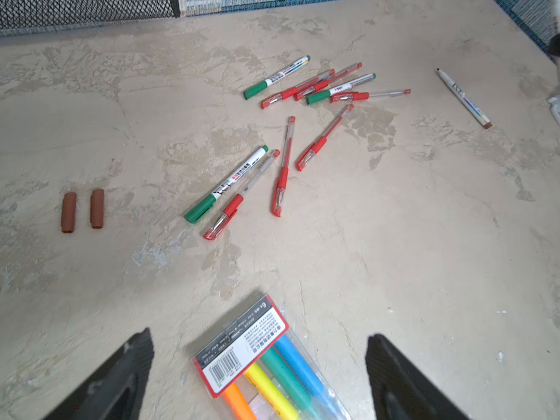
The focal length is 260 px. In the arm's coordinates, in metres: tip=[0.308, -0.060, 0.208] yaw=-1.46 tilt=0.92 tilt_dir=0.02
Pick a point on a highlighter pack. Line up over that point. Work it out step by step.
Highlighter pack: pixel (274, 397)
Spot straight below the gripper: (234, 339)
Offset right in the image ≈ 0.039 m
Offset up in the image ≈ -0.046 m
Image right, in the arm's axes = (cos(yaw), sin(yaw)) = (cos(-1.46), sin(-1.46)) = (0.111, -0.994)
Image up, in the arm's axes = (-sin(yaw), cos(yaw)) = (0.994, 0.111)
Move = offset right × image right + offset up × image up = 0.039 × (0.111, -0.994) + (-0.046) × (0.994, 0.111) = (-0.041, -0.044) m
New position = tip + move = (0.308, -0.060) + (-0.041, -0.044) = (0.267, -0.104) m
Length of the move = √((-0.041)² + (-0.044)²) = 0.060 m
Lined up to begin with (within 0.02 m)? 0.060 ≥ 0.02, so no
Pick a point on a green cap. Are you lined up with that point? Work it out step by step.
Green cap: pixel (202, 207)
Spot straight below the gripper: (234, 339)
Offset right in the image ≈ -0.042 m
Offset up in the image ≈ 0.131 m
Image right, in the arm's axes = (cos(yaw), sin(yaw)) = (cos(-1.46), sin(-1.46)) = (0.111, -0.994)
Image up, in the arm's axes = (-sin(yaw), cos(yaw)) = (0.994, 0.111)
Move = offset right × image right + offset up × image up = -0.042 × (0.111, -0.994) + 0.131 × (0.994, 0.111) = (0.126, 0.056) m
New position = tip + move = (0.308, -0.060) + (0.126, 0.056) = (0.434, -0.004) m
Length of the move = √(0.126² + 0.056²) = 0.138 m
Lined up (within 0.02 m)? 0.138 ≥ 0.02, so no
